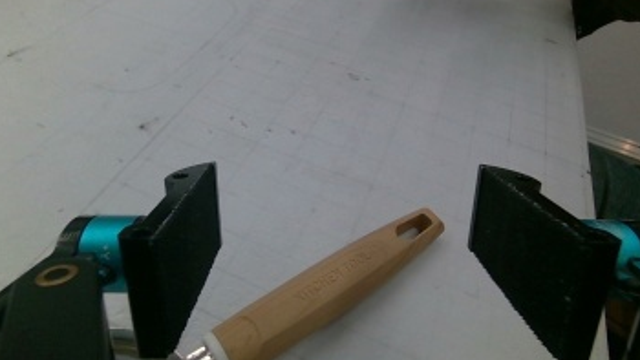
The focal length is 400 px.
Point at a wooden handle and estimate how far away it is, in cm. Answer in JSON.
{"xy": [330, 287], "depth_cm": 16.4}
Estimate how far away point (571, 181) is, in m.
0.24
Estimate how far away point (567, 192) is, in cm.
23.6
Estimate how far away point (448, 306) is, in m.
0.18
